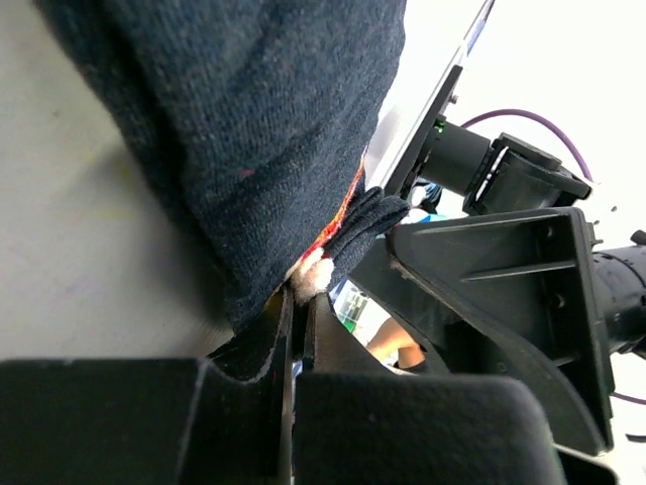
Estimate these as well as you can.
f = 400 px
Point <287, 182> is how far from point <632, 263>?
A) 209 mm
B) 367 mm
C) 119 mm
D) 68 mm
A

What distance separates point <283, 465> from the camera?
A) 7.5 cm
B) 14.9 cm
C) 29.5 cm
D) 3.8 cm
A

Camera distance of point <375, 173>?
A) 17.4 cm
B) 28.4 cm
B

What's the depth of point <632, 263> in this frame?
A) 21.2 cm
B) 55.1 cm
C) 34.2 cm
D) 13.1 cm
A

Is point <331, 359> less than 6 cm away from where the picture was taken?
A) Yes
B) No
B

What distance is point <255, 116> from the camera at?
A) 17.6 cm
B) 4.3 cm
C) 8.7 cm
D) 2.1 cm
C

